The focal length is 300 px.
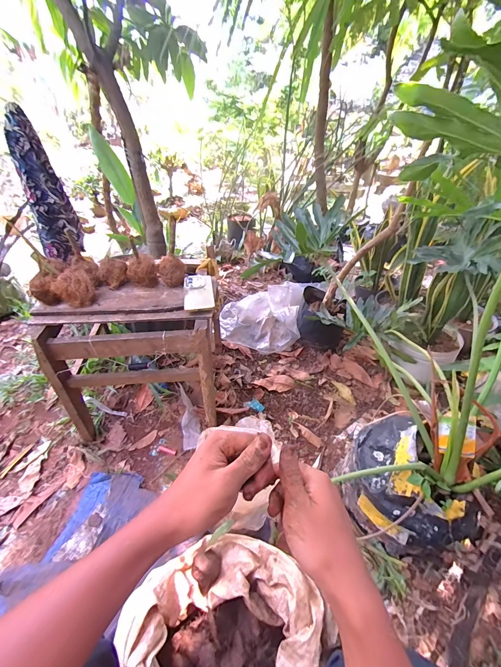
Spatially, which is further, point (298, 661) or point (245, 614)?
point (245, 614)

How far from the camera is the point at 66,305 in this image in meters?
0.754

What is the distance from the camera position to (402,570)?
2.321 feet

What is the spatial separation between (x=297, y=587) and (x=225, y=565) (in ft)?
0.573

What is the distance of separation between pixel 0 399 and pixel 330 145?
1.945 m

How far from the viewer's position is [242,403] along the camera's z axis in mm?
1078

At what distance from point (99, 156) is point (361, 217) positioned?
2042 millimetres

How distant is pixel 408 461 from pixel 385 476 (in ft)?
0.216

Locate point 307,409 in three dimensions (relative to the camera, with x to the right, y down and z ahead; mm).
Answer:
(203, 271, 1067)

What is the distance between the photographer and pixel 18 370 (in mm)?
1221

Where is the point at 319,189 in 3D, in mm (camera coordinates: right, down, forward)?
(348, -718, 1489)

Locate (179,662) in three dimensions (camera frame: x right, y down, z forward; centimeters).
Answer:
(-13.1, 61.1, 56.2)

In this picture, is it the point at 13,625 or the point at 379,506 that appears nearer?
the point at 13,625

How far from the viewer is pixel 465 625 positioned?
0.649 metres

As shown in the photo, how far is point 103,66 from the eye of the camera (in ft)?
3.194

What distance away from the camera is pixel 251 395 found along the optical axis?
1100 millimetres

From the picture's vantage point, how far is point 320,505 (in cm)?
28.3

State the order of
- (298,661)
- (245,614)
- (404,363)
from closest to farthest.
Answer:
(298,661) → (245,614) → (404,363)

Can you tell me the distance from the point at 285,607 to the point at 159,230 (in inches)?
49.03

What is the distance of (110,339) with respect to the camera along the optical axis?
732 millimetres

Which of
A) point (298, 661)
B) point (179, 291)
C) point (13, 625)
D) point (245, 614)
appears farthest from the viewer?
point (179, 291)

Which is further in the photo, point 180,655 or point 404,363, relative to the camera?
point 404,363

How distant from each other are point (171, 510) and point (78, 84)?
261.8cm
